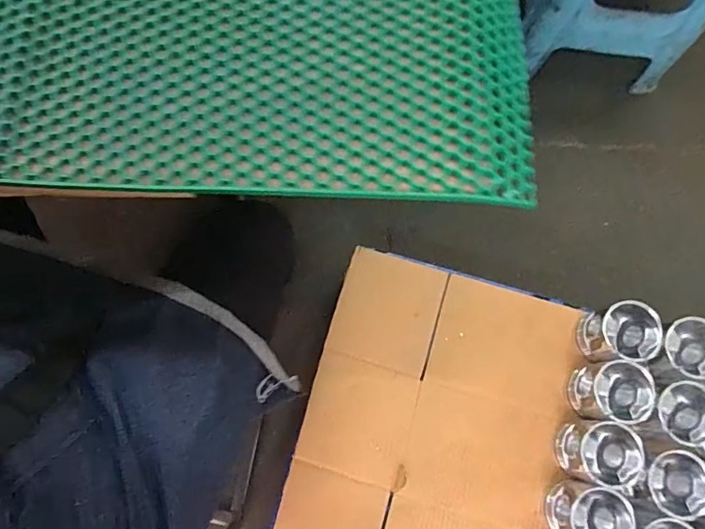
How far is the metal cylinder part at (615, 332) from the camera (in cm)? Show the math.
Endpoints: (576, 332), (664, 332)
Real span ≈ 14.4 cm
Apparent span = 664 - 576 = 88 px
Focal length ≈ 450 px
Distance = focal length · real span / apparent span = 450 · 14.4 / 88 = 73.6 cm
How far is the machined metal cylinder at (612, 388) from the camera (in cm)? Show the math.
Endpoints: (567, 392), (656, 392)
Real span ≈ 14.3 cm
Apparent span = 656 - 567 = 89 px
Distance = focal length · real span / apparent span = 450 · 14.3 / 89 = 72.3 cm
